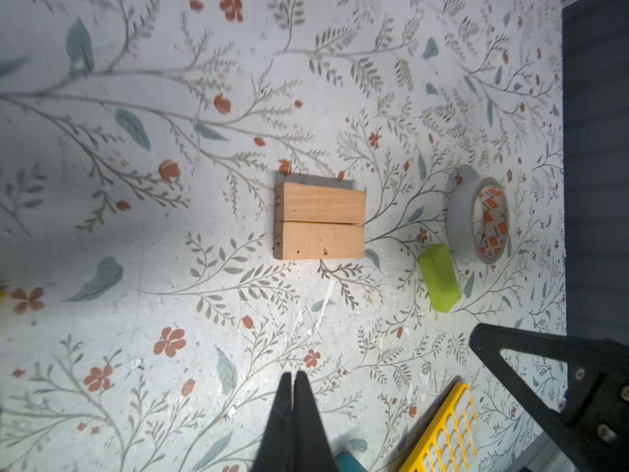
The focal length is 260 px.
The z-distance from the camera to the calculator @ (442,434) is 27.8cm.
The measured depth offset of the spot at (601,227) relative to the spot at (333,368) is 29.2cm.
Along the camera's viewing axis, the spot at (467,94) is 33.3cm out.
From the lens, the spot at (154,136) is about 14.5cm away.
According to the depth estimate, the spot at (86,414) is 12.7cm from the camera.
